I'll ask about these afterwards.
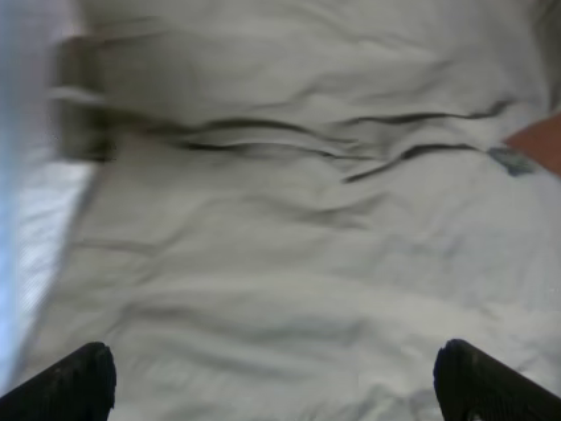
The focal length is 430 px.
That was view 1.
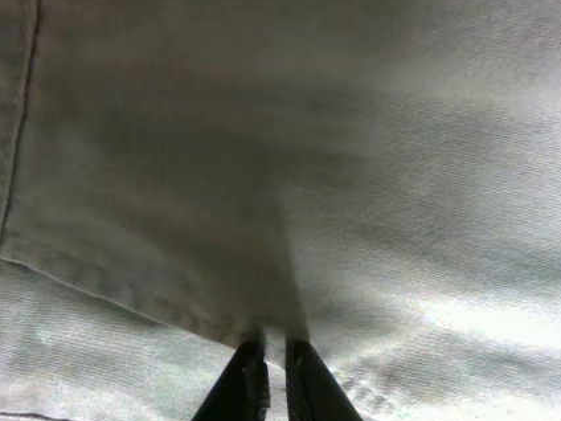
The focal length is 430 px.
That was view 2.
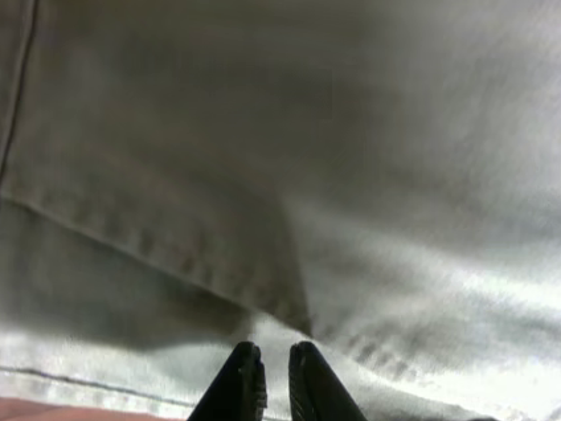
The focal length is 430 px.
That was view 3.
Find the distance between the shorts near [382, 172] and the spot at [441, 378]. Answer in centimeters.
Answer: 6.4
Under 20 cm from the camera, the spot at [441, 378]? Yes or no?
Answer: Yes.
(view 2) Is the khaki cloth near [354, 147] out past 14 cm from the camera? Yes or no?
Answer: No.
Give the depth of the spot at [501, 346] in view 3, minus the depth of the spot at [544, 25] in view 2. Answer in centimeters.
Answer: 3.0
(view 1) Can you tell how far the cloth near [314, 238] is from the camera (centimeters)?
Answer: 32.7
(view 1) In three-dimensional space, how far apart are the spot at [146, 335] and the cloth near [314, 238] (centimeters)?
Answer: 13.7
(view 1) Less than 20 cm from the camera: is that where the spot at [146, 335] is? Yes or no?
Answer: No.
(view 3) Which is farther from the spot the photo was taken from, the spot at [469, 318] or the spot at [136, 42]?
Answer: spot at [469, 318]
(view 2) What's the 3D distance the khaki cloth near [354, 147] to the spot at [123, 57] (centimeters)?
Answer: 5.2
